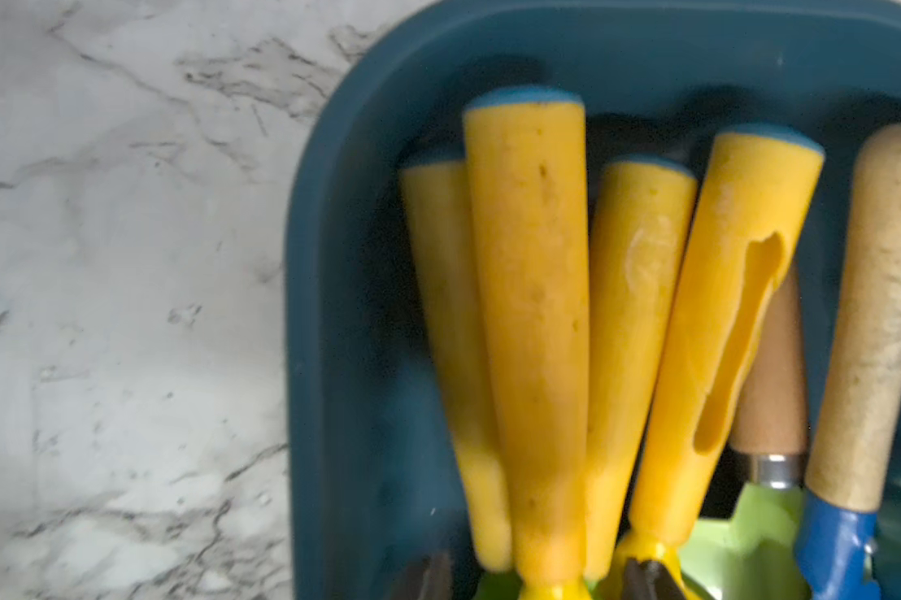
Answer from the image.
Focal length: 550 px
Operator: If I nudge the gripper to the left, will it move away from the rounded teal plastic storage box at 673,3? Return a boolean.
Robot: true
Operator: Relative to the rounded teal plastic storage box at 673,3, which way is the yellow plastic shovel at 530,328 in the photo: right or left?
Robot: left
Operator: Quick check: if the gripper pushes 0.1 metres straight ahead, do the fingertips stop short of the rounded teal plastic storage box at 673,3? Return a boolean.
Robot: false
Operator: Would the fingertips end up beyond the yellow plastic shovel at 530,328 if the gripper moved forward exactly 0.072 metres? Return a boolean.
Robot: true
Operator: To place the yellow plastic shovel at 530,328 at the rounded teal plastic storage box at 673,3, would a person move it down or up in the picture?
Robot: up
